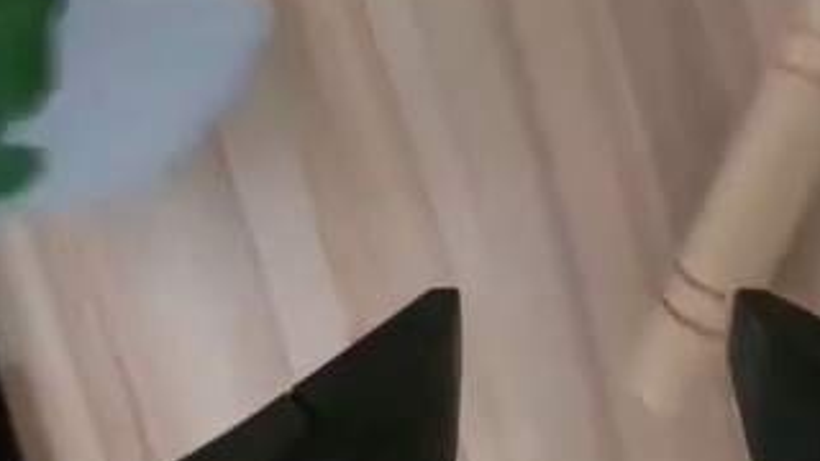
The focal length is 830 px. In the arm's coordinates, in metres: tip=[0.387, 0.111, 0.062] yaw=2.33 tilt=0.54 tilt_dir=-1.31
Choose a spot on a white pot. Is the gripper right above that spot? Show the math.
White pot: pixel (121, 3)
Spot straight below the gripper: (718, 264)
Offset right in the image: about -0.101 m
Offset up in the image: about 0.050 m
Image right, in the arm's axes = (cos(yaw), sin(yaw)) = (cos(2.33), sin(2.33)) = (-0.688, 0.725)
Image up, in the arm's axes = (-sin(yaw), cos(yaw)) = (-0.725, -0.688)
Move = offset right * image right + offset up * image up = -0.101 * (-0.688, 0.725) + 0.050 * (-0.725, -0.688) = (0.033, -0.108) m
Target = tip + move = (0.387, 0.111) + (0.033, -0.108) = (0.420, 0.003) m
Distance to move = sqrt(0.033^2 + (-0.108)^2) = 0.113 m
Lined up (within 0.02 m)? 0.113 >= 0.02, so no
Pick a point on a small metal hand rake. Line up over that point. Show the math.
Small metal hand rake: pixel (790, 129)
Spot straight below the gripper: (718, 264)
Offset right in the image: about 0.013 m
Offset up in the image: about 0.026 m
Image right, in the arm's axes = (cos(yaw), sin(yaw)) = (cos(2.33), sin(2.33)) = (-0.688, 0.725)
Image up, in the arm's axes = (-sin(yaw), cos(yaw)) = (-0.725, -0.688)
Move = offset right * image right + offset up * image up = 0.013 * (-0.688, 0.725) + 0.026 * (-0.725, -0.688) = (-0.028, -0.008) m
Target = tip + move = (0.387, 0.111) + (-0.028, -0.008) = (0.359, 0.103) m
Distance to move = sqrt((-0.028)^2 + (-0.008)^2) = 0.029 m
Lined up before the move (within 0.02 m)? 0.029 >= 0.02, so no
